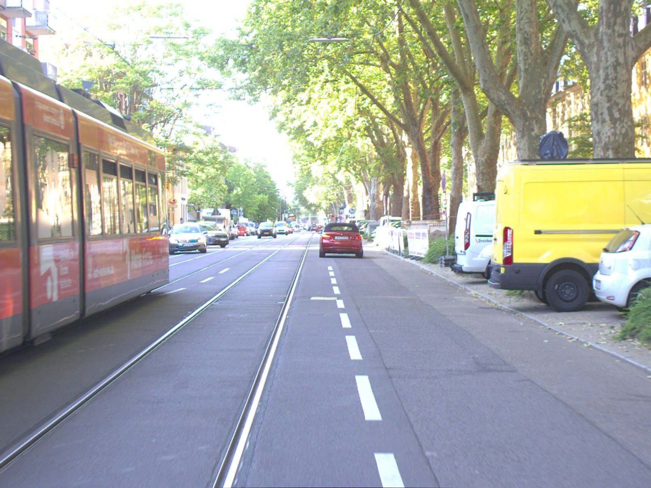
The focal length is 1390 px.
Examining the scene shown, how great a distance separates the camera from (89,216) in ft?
57.3

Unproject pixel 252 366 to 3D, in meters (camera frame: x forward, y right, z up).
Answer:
(14.79, -0.77, -1.29)

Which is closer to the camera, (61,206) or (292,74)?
(61,206)

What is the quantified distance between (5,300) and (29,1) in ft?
191

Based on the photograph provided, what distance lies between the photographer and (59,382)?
1362 centimetres

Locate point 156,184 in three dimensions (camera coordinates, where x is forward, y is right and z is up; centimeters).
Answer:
(2501, -304, 106)

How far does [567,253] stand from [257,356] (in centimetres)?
883

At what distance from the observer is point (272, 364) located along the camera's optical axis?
14949mm

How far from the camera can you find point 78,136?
55.8 ft

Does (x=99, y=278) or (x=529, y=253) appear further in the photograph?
(x=529, y=253)

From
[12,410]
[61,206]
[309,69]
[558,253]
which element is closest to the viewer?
[12,410]

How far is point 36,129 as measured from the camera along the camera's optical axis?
14.8 m

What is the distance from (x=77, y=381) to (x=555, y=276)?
1154cm

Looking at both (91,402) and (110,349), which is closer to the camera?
(91,402)

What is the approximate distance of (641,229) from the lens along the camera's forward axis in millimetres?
21046

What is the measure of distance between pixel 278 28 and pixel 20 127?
5391 centimetres

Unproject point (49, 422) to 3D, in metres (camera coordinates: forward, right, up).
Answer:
(10.83, -2.14, -1.37)

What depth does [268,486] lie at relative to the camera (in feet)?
26.5

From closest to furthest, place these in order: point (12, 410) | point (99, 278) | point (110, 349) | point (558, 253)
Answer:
point (12, 410)
point (110, 349)
point (99, 278)
point (558, 253)

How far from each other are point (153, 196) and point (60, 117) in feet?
27.6

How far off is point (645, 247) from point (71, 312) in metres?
8.95

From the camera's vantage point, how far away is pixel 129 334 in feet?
61.9

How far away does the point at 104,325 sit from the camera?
2092 centimetres
